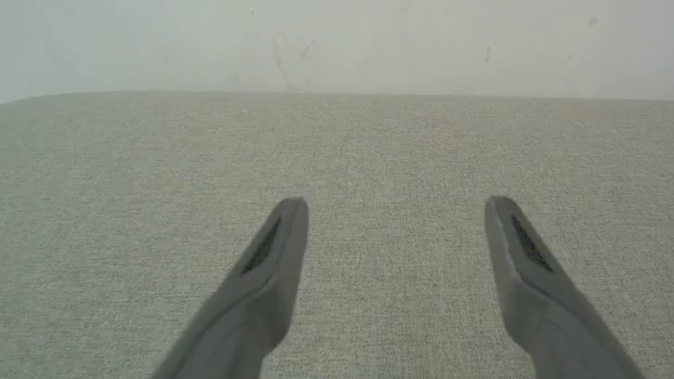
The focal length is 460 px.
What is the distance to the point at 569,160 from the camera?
0.304m

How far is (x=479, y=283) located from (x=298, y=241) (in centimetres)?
15.6

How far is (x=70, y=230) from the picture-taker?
288 millimetres

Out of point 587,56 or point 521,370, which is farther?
point 587,56

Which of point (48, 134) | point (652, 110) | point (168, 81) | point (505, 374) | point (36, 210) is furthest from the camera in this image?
point (168, 81)

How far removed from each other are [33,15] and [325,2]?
0.360m

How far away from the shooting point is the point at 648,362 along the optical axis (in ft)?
0.604

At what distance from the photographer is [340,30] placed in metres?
0.565

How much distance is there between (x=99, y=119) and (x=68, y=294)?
0.214 meters

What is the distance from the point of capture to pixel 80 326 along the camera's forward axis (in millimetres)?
231

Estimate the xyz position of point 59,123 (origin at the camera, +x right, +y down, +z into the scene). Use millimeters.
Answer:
(-233, -58, 420)

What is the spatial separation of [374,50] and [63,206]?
39.0 centimetres

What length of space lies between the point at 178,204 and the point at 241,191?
0.119ft

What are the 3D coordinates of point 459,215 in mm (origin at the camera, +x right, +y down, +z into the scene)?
(73, 15, 268)

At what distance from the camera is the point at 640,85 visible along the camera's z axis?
22.04 inches

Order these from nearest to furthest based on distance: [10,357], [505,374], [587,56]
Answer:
[505,374]
[10,357]
[587,56]

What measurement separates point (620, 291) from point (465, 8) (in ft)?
1.364

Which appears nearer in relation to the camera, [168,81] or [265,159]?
[265,159]

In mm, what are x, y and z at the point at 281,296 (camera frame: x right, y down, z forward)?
(-9, 18, 84)

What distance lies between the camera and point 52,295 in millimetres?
248

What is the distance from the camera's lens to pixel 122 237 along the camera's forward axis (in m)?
0.278

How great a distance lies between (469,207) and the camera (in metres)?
0.272

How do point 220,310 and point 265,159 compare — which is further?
point 265,159
